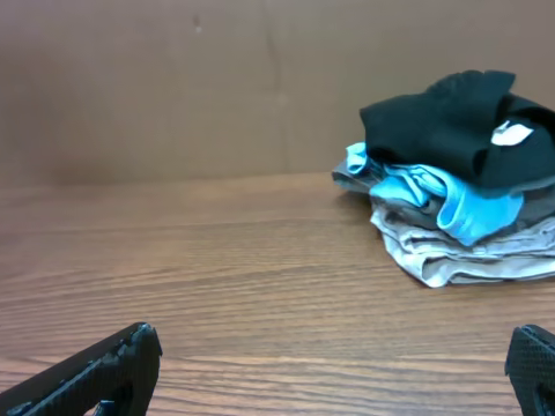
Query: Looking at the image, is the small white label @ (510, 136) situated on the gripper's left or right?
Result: My answer: right.
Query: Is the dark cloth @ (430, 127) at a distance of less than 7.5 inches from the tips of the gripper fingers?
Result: no
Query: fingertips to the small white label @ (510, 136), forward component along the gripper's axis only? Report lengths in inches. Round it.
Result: 10 inches in the pointing direction.
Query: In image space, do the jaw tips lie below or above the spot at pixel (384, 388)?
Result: In the photo, the jaw tips are above the spot at pixel (384, 388).
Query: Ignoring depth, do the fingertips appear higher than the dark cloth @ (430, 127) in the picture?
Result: No.
